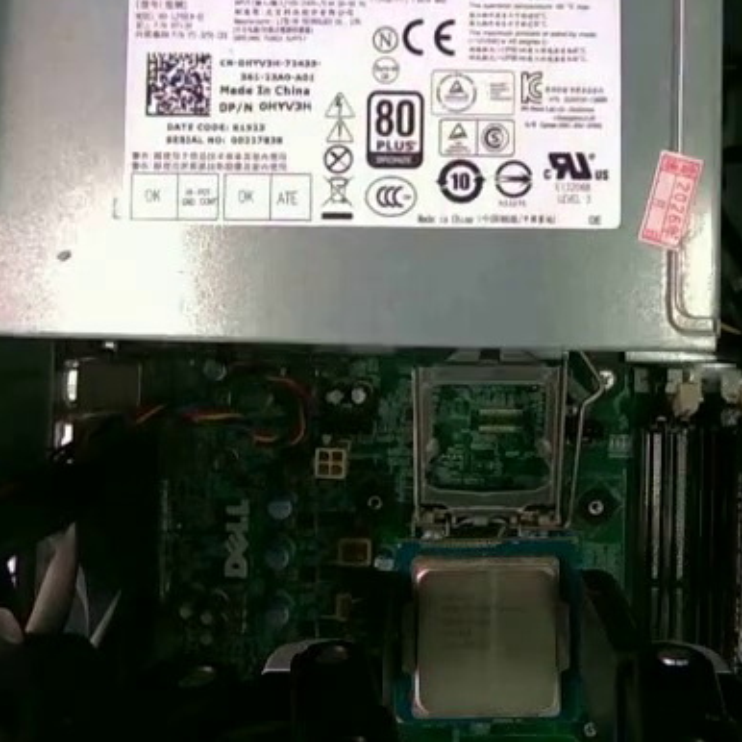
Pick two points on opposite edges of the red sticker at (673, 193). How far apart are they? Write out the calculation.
Real size ≈ 1.4 cm
Opposite edges: (659, 244), (683, 157)
Size in the image = sqrt((683 - 659)^2 + (244 - 157)^2) = 90 px
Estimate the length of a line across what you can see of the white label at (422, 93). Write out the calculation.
Real size ≈ 7.7 cm
Opposite edges: (128, 90), (620, 96)
Size in the image = sqrt((620 - 128)^2 + (96 - 90)^2) = 492 px
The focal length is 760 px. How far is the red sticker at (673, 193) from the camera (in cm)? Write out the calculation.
Depth = focal length * real size / size in the image = 760 * 1.4 / 90 = 11.8 cm
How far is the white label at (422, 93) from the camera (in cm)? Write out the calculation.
Depth = focal length * real size / size in the image = 760 * 7.7 / 492 = 11.9 cm
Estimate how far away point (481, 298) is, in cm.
11.9
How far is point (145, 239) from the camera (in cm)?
11.8
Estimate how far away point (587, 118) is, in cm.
12.0
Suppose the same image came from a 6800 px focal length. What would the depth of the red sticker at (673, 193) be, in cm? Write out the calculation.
Depth = focal length * real size / size in the image = 6800 * 1.4 / 90 = 105.8 cm
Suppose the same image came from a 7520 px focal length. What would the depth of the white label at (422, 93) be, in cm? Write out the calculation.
Depth = focal length * real size / size in the image = 7520 * 7.7 / 492 = 117.7 cm
